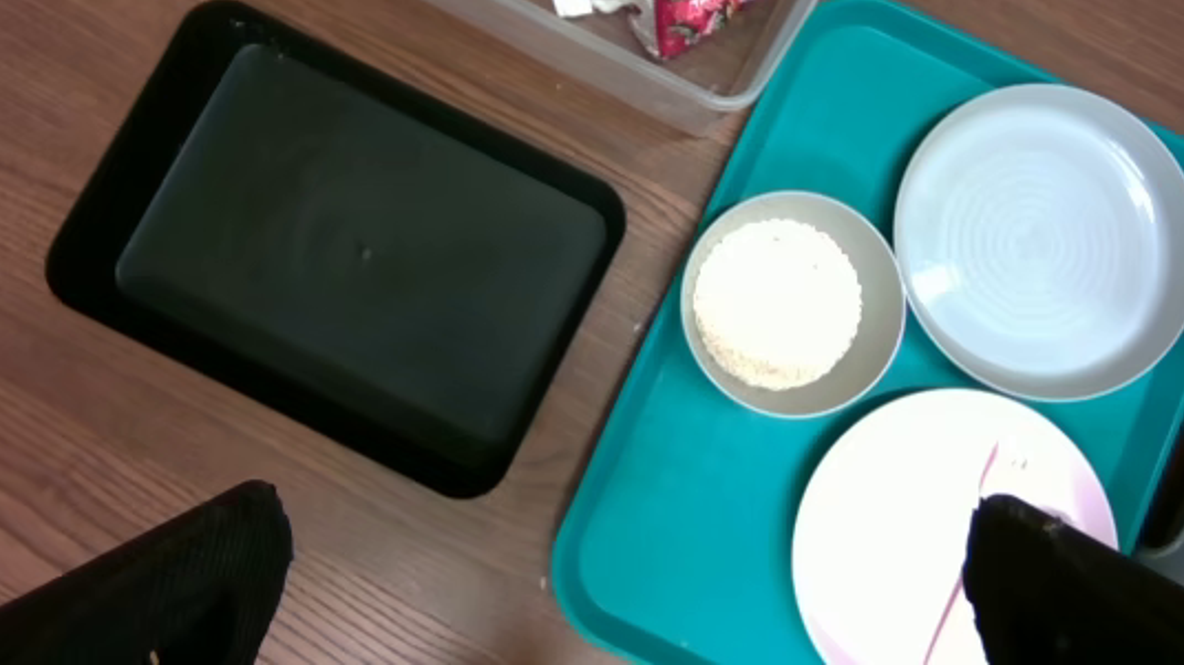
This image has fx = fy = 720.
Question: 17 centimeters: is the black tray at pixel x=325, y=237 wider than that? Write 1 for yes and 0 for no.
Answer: 1

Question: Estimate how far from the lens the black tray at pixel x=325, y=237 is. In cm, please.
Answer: 41.9 centimeters.

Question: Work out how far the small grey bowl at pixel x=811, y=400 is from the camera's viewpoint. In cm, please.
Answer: 39.6 centimeters.

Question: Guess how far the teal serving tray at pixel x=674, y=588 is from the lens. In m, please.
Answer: 0.409 meters.

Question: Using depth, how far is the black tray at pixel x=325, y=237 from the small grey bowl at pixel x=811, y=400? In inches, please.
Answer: 11.6 inches.

